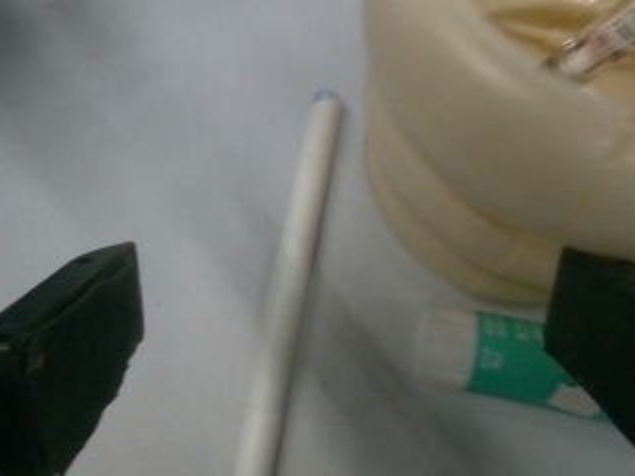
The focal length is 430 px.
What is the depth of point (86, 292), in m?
0.070
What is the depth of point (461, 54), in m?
0.068
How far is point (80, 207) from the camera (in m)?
0.182
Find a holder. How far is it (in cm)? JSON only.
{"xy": [514, 149], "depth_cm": 6.6}
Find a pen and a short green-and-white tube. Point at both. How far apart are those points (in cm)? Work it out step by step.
Pen: pixel (292, 288), depth ≈ 15.0 cm
Short green-and-white tube: pixel (501, 361), depth ≈ 12.1 cm
Offset in the image plane ≈ 6.1 cm
Depth offset = 15.0 - 12.1 = 2.9 cm
Total distance = sqrt(offset in the image plane^2 + depth offset^2) = sqrt(6.1^2 + 2.9^2) = 6.8 cm
